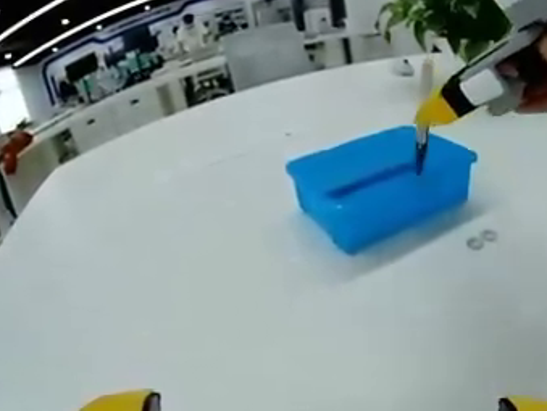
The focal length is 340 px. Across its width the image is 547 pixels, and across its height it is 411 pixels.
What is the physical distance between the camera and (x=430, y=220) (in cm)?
30.9

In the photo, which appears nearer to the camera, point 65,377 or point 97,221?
point 65,377

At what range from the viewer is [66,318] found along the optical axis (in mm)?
319

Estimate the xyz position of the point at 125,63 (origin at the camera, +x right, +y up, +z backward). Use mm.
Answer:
(-2352, 2180, -4586)

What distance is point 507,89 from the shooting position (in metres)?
0.177

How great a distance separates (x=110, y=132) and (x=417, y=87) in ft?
7.697

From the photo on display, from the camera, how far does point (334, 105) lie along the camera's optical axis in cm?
70.8

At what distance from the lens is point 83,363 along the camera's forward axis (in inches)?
10.15

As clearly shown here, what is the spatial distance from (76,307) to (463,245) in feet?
1.345

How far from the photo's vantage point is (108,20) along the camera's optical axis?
4.347 meters

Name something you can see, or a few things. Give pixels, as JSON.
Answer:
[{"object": "blue container", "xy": [362, 194]}]

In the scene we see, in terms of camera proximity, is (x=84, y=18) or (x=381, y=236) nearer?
(x=381, y=236)

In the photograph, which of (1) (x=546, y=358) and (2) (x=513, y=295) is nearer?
(1) (x=546, y=358)

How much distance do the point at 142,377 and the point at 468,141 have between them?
50.0cm

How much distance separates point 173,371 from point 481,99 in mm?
302

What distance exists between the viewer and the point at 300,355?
220 millimetres

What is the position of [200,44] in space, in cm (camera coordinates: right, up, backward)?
(-118.5, 245.5, -473.5)

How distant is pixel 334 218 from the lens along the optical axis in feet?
0.914
